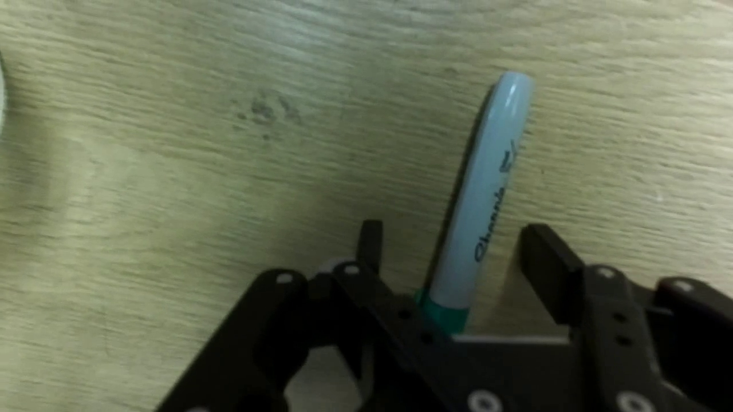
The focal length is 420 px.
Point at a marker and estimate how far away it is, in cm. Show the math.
Location: (446, 302)
Opposite edges: (458, 195), (499, 207)
Span in pixels = √((499 − 458)² + (207 − 195)²) = 43 px
Actual span ≈ 1.6 cm
Depth = focal length × actual span ÷ span in pixels = 420 × 1.6 ÷ 43 = 15.6 cm
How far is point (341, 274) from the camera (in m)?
0.124
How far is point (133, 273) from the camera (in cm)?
17.9
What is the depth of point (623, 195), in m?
0.181
